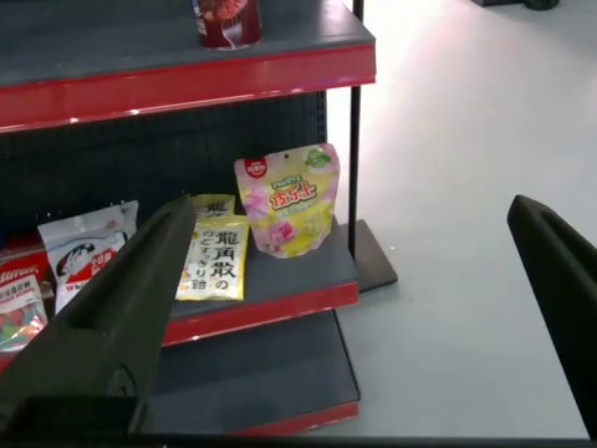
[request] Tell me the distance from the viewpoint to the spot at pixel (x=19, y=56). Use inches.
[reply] 16.8 in
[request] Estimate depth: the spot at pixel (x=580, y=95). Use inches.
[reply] 82.8 in
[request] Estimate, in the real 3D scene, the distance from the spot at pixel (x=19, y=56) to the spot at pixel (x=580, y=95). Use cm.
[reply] 249.3 cm
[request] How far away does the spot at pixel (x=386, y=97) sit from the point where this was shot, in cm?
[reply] 210.0 cm
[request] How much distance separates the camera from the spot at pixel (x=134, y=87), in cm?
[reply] 38.9 cm
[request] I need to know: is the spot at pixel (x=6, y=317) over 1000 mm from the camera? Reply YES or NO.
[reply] NO
